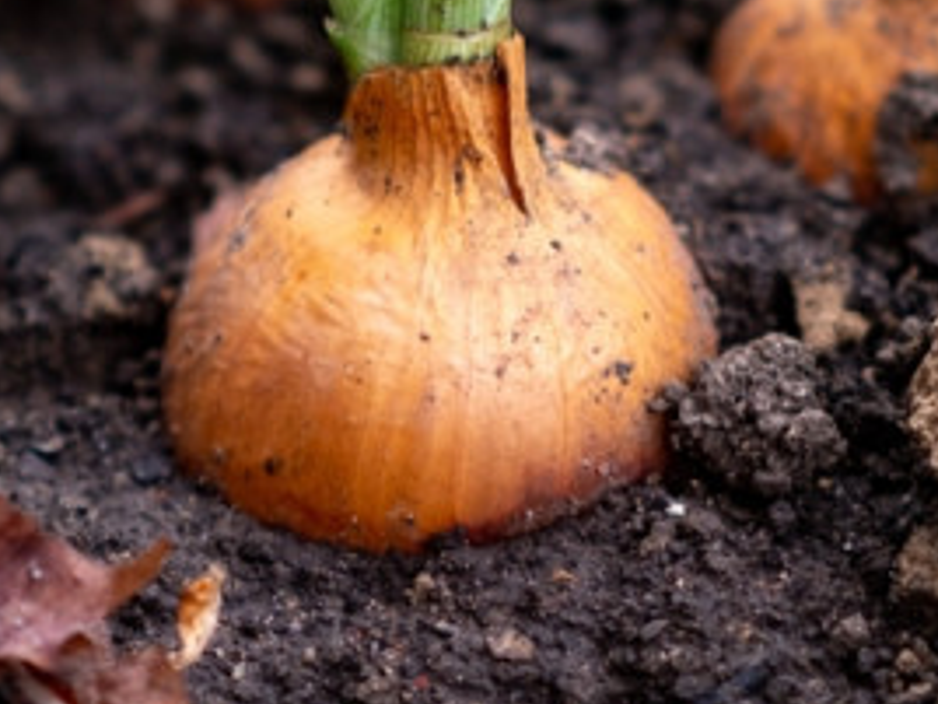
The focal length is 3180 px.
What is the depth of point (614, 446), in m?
0.347
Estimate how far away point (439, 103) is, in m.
0.343
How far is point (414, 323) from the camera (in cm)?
34.0
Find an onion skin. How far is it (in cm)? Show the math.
Location: (428, 327)
Endpoints: (169, 411), (680, 243)
Apparent size = sqrt((680 - 169)^2 + (411 - 243)^2) = 538 px
True size ≈ 5.8 cm
Distance from the camera = focal length * true size / apparent size = 3180 * 5.8 / 538 = 34.3 cm
